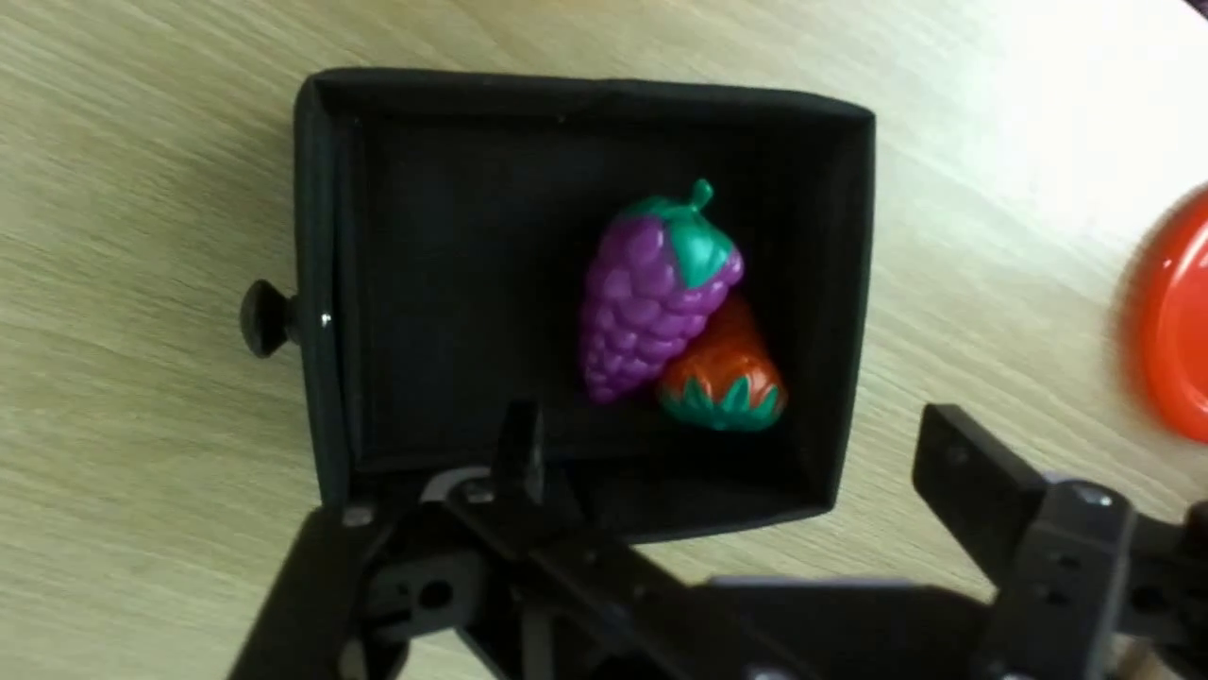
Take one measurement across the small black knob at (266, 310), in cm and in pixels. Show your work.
Actual size ≈ 2.2 cm
Edge pixels: (266, 281), (268, 355)
Size in pixels = sqrt((268 - 266)^2 + (355 - 281)^2) = 74 px
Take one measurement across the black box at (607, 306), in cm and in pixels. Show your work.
Actual size ≈ 17.2 cm
Edge pixels: (298, 281), (861, 327)
Size in pixels = sqrt((861 - 298)^2 + (327 - 281)^2) = 565 px
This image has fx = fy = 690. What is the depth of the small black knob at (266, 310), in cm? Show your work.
Depth = focal length * actual size / size in pixels = 690 * 2.2 / 74 = 20.5 cm
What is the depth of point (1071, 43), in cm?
29.1
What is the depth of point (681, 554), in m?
0.306
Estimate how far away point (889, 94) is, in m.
0.277
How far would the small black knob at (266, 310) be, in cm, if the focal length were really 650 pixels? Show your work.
Depth = focal length * actual size / size in pixels = 650 * 2.2 / 74 = 19.3 cm
